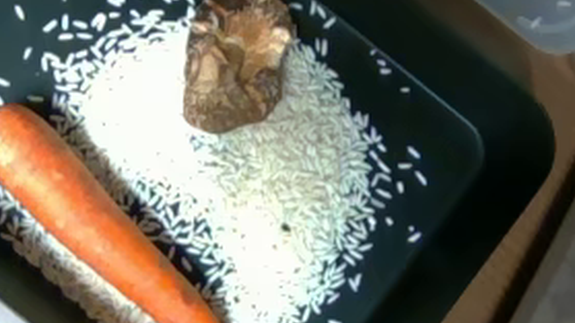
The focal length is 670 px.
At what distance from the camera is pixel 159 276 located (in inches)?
10.24

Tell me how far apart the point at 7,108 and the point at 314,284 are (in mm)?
145

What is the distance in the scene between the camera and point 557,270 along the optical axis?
1.009 ft

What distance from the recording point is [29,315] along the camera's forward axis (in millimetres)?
249

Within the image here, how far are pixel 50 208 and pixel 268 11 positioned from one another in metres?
0.117

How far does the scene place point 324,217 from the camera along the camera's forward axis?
290 mm

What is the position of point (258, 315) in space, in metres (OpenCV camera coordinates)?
(-0.013, 0.065, 0.284)

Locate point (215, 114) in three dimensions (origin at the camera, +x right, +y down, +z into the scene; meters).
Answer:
(-0.030, -0.019, 0.266)

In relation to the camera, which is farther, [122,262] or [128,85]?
[128,85]

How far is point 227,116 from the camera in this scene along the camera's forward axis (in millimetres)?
266

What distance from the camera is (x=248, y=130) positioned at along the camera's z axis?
28.6 centimetres

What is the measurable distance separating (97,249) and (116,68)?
0.258ft

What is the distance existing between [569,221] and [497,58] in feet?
0.258

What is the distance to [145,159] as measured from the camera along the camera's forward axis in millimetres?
279

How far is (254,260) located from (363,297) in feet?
0.162

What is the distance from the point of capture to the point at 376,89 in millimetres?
299

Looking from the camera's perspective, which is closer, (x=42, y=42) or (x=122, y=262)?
(x=122, y=262)

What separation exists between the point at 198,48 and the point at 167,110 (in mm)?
32

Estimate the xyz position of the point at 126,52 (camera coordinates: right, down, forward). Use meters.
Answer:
(-0.070, -0.047, 0.281)

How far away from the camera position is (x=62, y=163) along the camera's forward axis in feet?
0.817

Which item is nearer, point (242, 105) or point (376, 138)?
point (242, 105)
